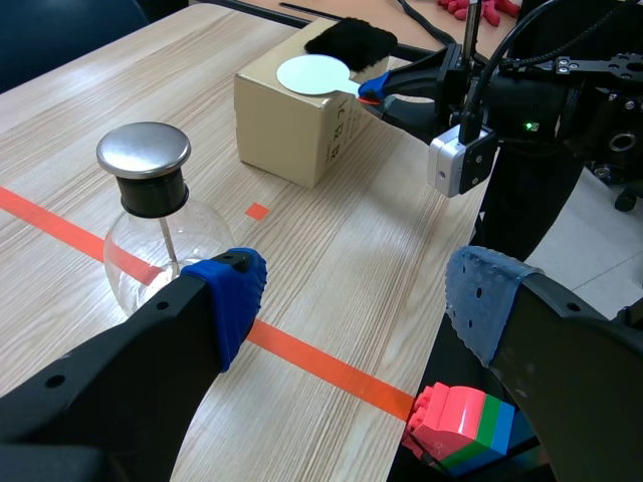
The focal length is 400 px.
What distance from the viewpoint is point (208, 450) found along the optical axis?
0.264m

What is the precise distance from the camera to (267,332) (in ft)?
1.056

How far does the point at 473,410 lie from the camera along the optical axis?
0.248 meters

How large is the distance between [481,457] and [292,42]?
0.420 metres

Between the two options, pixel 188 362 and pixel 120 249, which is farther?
pixel 120 249

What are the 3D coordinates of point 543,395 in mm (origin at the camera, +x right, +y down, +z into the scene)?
(52, 35, 93)

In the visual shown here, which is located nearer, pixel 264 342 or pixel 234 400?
pixel 234 400

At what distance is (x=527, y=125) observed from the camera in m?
0.309

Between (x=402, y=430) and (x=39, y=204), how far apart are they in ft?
1.293

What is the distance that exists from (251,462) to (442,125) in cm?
28.7

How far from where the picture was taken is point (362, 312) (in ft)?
1.120

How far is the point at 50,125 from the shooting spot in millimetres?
466

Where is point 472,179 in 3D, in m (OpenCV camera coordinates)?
(0.105, -0.050, 0.279)

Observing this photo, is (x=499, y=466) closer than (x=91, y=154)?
Yes

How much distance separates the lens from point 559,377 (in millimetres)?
87

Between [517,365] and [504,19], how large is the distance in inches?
36.71

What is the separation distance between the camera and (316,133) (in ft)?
1.247
